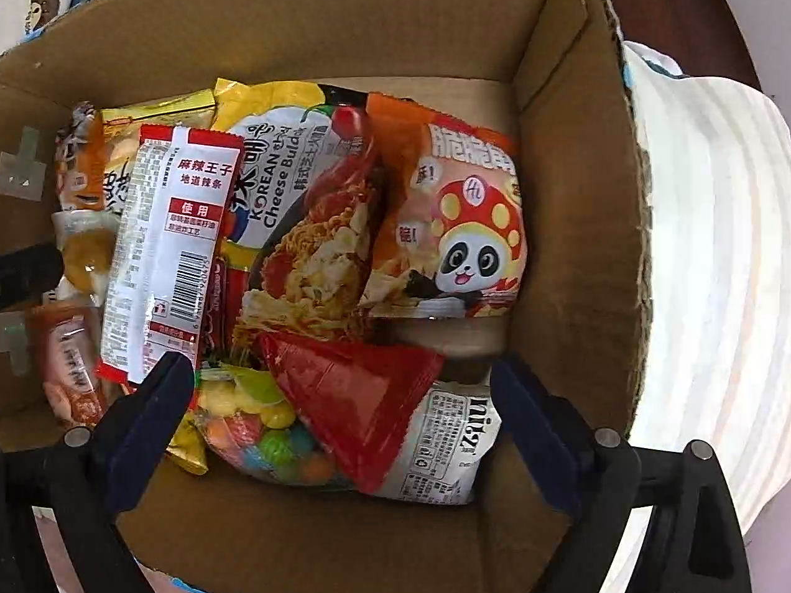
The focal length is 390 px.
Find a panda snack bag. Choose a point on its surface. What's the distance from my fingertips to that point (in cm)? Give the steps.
Where the fingertips would meet: pixel (344, 357), depth ≈ 12.9 cm
Panda snack bag: pixel (448, 254), depth ≈ 13.6 cm
Forward = object depth − fingertip depth = 13.6 − 12.9 = 0.7 cm
Right of the fingertips ≈ 3.8 cm
Down from the fingertips ≈ -3.5 cm
Total distance = √(forward² + right² + down²) = √(0.7² + 3.8² + (-3.5)²) = 5.2 cm
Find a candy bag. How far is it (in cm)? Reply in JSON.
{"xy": [355, 395], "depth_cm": 12.9}
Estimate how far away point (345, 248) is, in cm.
16.0
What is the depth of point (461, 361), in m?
0.184
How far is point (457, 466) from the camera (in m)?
0.149
